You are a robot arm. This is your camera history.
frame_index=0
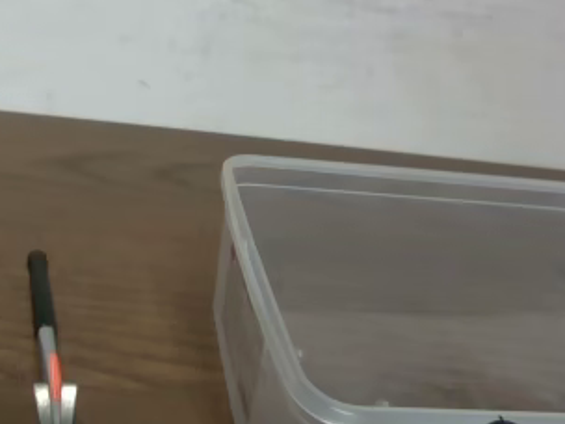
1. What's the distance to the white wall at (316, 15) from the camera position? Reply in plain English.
The white wall at (316, 15) sits 22.4 in from the camera.
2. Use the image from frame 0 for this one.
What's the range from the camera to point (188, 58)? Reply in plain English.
Point (188, 58) sits 22.1 in from the camera.
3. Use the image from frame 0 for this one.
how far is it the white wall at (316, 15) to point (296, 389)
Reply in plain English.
The Euclidean distance from the white wall at (316, 15) to point (296, 389) measures 17.2 in.
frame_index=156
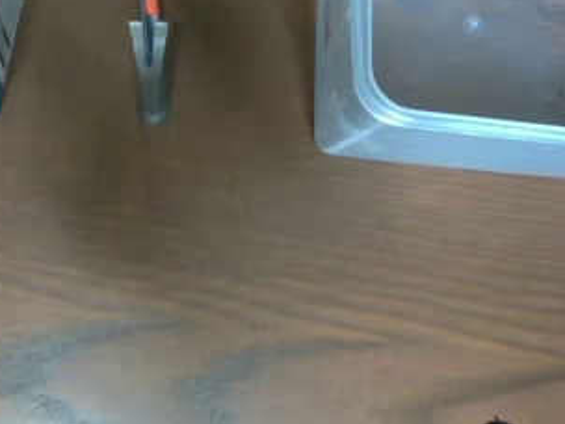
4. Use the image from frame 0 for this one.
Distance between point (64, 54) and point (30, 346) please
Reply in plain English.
From point (64, 54) to point (30, 346) it is 12.5 in.
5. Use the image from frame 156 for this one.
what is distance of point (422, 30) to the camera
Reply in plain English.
Point (422, 30) appears at a camera distance of 13.8 in.
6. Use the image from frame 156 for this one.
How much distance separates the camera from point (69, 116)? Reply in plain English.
The camera sees point (69, 116) at a depth of 11.7 in.
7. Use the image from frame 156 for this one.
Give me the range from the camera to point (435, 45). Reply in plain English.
From the lens, point (435, 45) is about 13.8 in away.
